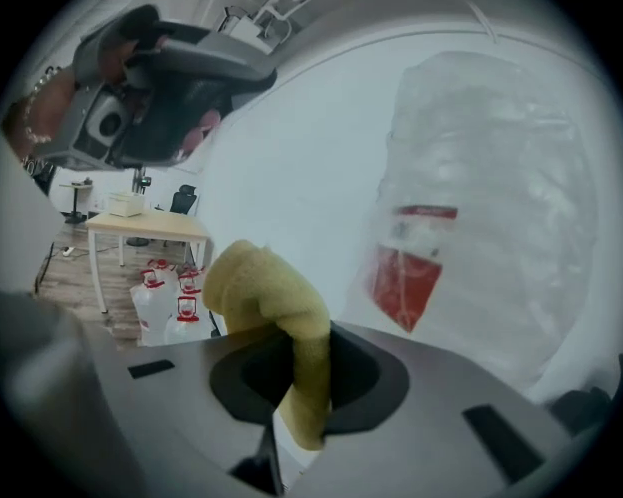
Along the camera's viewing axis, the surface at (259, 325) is 3.4 inches out.
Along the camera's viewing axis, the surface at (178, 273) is 34.9 inches out.
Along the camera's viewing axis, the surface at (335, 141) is 17.3 inches out.
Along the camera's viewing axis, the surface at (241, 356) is 2.2 inches out.
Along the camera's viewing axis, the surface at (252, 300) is 3.2 inches out.
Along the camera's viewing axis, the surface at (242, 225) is 31.8 inches out.
